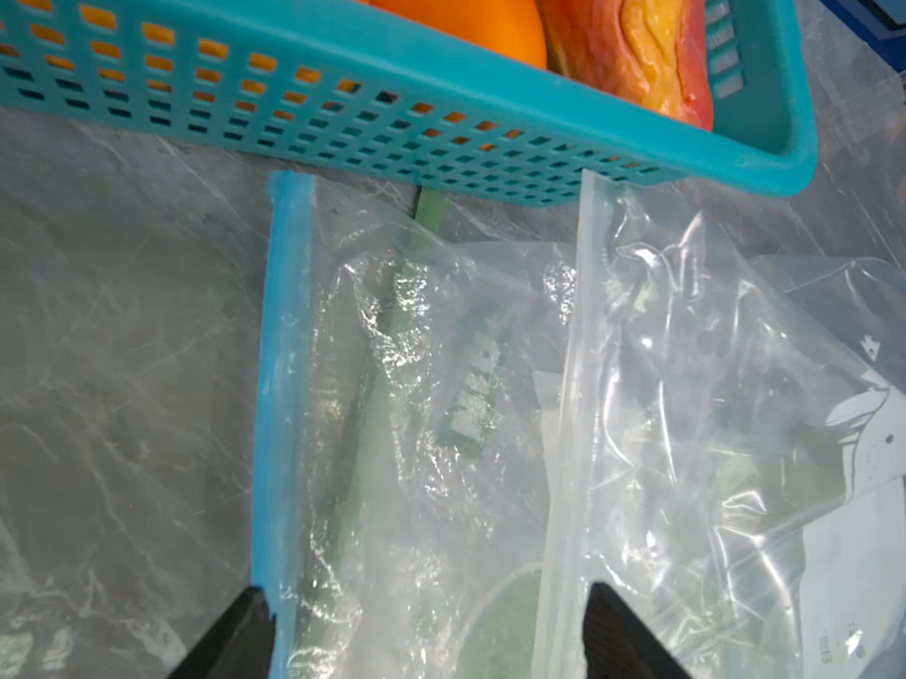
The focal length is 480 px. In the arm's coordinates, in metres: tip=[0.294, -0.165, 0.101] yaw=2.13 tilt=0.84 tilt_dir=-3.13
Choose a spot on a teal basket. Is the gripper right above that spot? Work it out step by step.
Teal basket: pixel (245, 79)
Going straight down, the gripper lands at: (304, 542)
Gap right in the image: about -0.039 m
Gap up in the image: about 0.114 m
Image right, in the arm's axes = (cos(yaw), sin(yaw)) = (cos(2.13), sin(2.13)) = (-0.531, 0.848)
Image up, in the arm's axes = (-sin(yaw), cos(yaw)) = (-0.848, -0.531)
Move = gap right * image right + gap up * image up = -0.039 * (-0.531, 0.848) + 0.114 * (-0.848, -0.531) = (-0.076, -0.094) m
Goal = tip + move = (0.294, -0.165) + (-0.076, -0.094) = (0.218, -0.259) m
Distance to move = sqrt((-0.076)^2 + (-0.094)^2) = 0.121 m
Lined up (within 0.02 m)? 0.121 >= 0.02, so no
